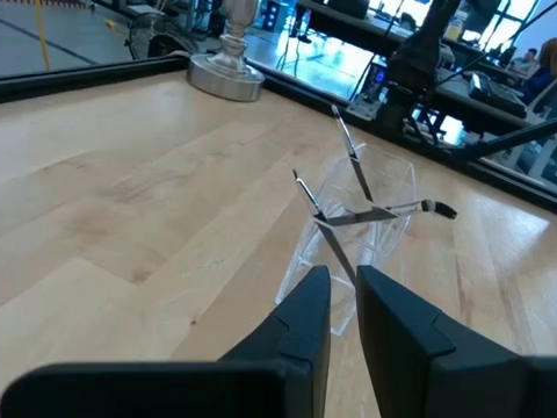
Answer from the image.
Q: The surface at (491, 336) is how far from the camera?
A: about 304 millimetres
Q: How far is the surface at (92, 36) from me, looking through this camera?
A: about 3121 millimetres
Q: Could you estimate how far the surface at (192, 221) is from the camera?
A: about 322 millimetres
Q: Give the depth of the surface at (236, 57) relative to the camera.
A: about 617 millimetres
